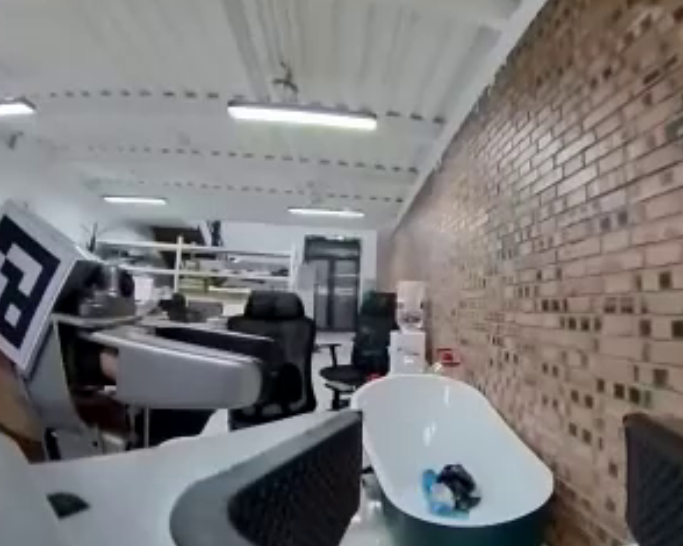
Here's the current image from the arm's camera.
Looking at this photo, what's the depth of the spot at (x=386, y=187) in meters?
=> About 5.56 m from the camera.
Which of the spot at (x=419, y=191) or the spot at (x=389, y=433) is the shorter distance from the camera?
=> The spot at (x=389, y=433), it seems.
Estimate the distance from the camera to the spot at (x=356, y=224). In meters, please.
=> Estimated at 6.59 m.
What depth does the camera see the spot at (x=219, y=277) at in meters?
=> The spot at (x=219, y=277) sits about 6.52 m away.
